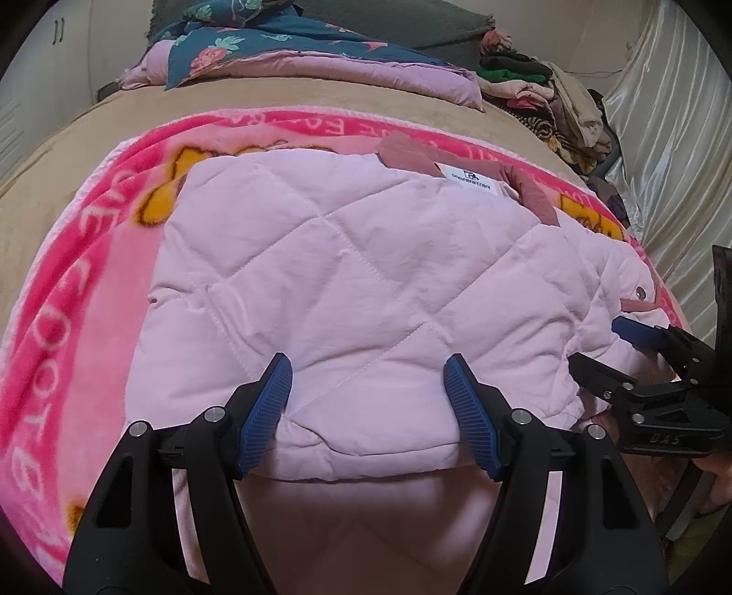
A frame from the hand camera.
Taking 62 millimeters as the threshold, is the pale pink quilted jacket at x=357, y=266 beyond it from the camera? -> yep
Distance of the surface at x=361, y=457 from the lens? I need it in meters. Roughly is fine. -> 0.08 meters
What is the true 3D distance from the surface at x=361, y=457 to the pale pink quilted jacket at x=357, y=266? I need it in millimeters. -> 80 millimeters
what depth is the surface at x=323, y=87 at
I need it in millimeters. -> 650 millimeters
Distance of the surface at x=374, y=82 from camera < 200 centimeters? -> yep
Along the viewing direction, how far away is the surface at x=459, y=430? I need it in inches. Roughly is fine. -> 4 inches
